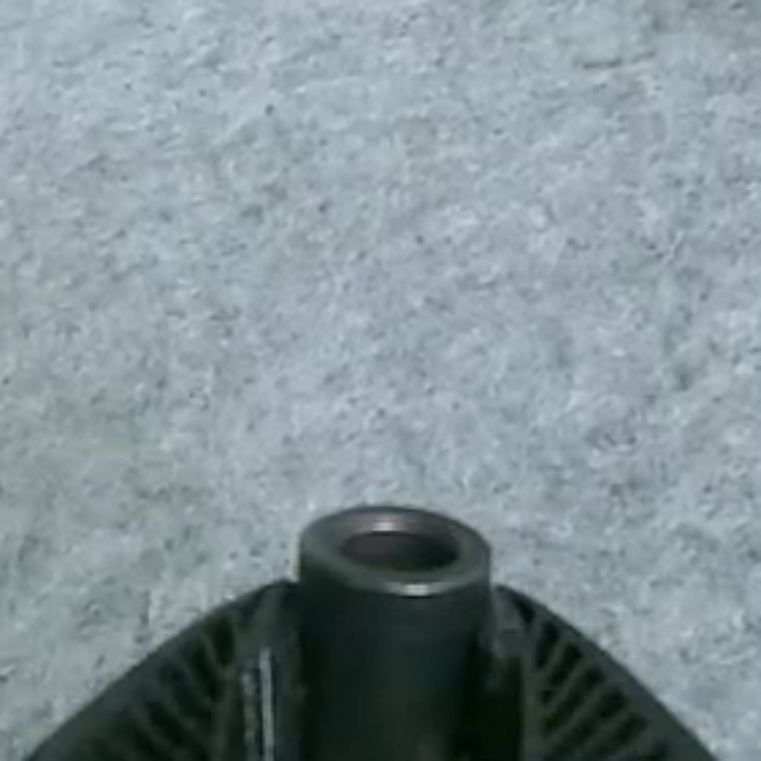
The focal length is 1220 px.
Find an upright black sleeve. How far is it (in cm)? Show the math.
Location: (385, 686)
Edges: (275, 690), (476, 721)
Apparent size = sqrt((476 - 275)**2 + (721 - 690)**2) = 203 px
Real size ~ 2.2 cm
Depth = focal length * real size / apparent size = 1220 * 2.2 / 203 = 13.2 cm
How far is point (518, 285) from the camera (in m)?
0.256
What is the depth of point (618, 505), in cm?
21.8
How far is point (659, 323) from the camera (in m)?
0.243
